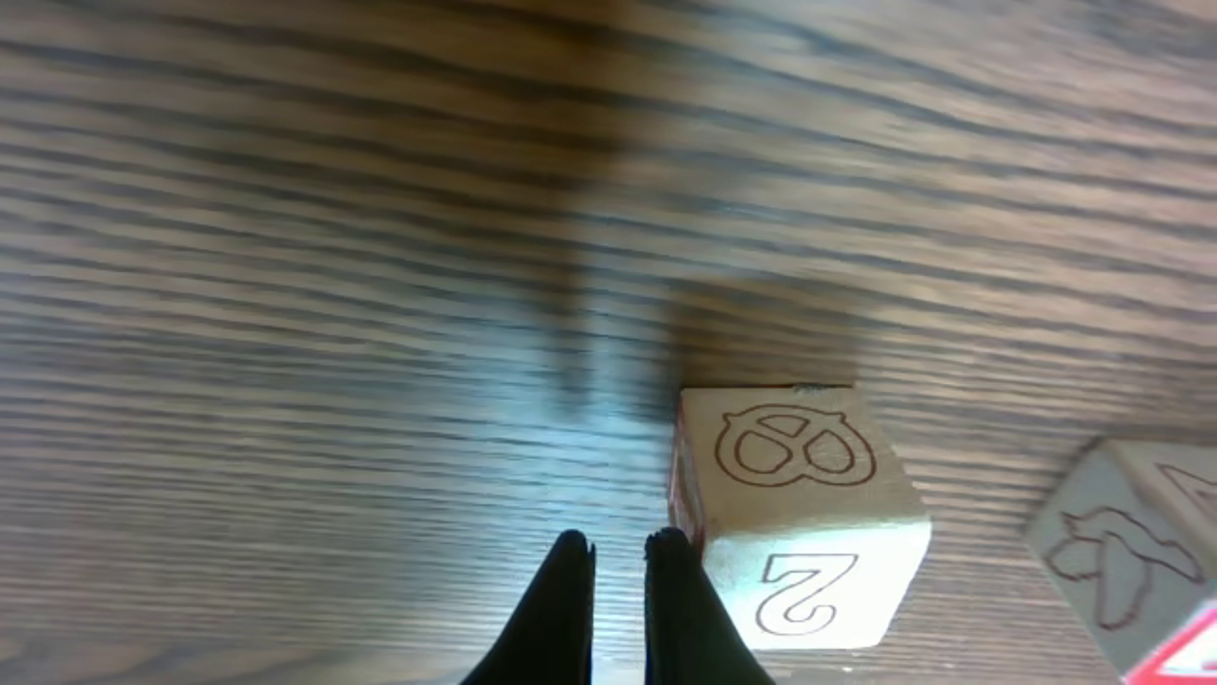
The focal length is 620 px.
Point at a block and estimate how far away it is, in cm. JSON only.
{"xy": [795, 507], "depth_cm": 8.4}
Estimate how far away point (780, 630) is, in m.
0.094
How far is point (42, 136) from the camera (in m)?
0.077
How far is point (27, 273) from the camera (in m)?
0.088
